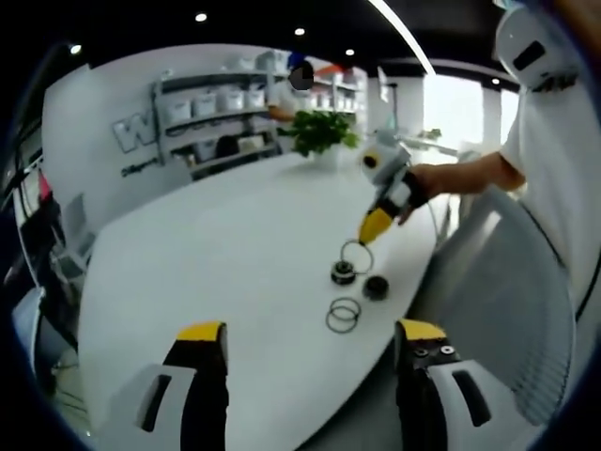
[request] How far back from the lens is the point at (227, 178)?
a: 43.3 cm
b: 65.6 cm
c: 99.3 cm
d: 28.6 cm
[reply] c
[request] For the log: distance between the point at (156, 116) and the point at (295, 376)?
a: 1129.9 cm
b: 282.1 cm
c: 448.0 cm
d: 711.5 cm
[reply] b
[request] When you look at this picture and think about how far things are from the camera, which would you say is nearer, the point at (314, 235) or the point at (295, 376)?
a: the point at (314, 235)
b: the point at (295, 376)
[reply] b
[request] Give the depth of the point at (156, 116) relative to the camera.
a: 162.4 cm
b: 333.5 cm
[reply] a
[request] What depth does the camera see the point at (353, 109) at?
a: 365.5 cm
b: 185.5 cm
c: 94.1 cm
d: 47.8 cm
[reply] a
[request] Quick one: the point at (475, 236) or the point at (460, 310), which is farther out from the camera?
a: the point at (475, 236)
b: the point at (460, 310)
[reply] a
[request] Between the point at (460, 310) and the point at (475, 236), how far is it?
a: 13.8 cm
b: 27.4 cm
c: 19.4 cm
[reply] a
